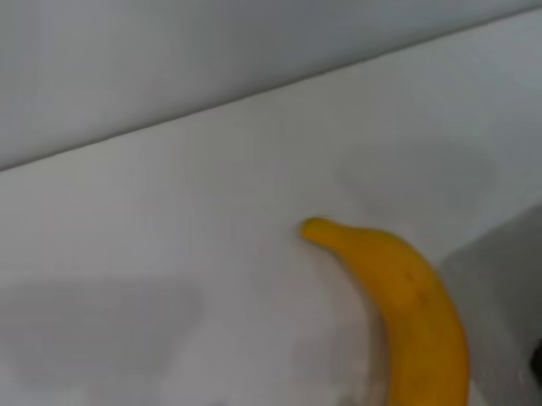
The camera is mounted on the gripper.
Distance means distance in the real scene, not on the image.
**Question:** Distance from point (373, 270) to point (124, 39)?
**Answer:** 0.188 metres

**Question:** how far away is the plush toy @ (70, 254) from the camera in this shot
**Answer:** no plush toy in view

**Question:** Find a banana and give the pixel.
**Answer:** (406, 305)

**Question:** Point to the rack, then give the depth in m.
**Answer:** no rack in this image

